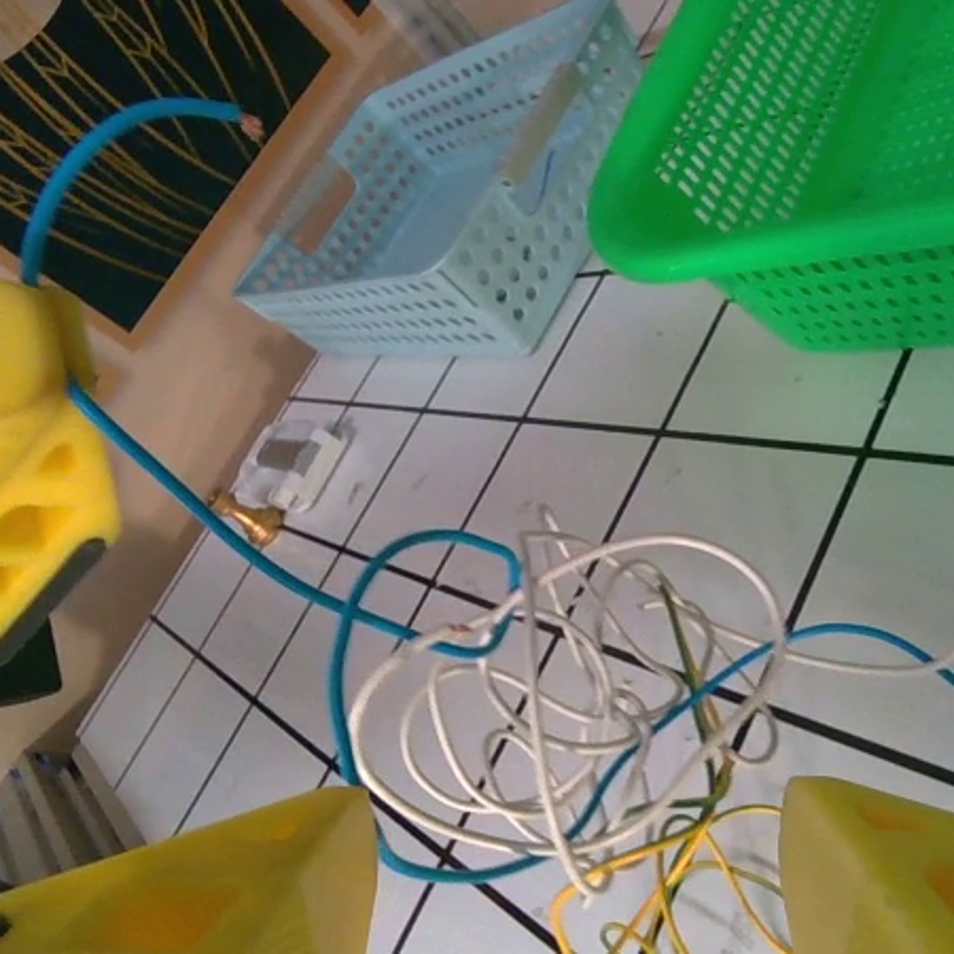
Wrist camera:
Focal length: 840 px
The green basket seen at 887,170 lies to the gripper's right.
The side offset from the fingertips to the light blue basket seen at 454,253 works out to 2.1 in to the left.
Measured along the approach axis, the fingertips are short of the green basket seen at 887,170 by 12.8 in.
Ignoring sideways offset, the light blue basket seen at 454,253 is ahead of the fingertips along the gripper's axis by 14.5 in.
